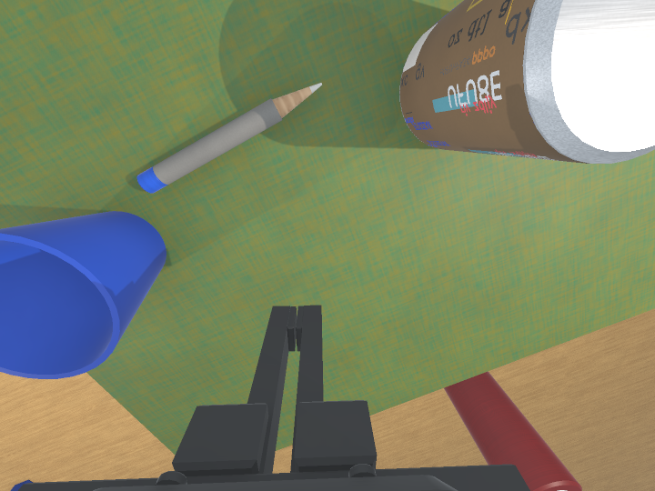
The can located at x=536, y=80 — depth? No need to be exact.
~3 in

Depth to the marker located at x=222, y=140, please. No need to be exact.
~6 in

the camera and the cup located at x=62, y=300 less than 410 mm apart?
Yes

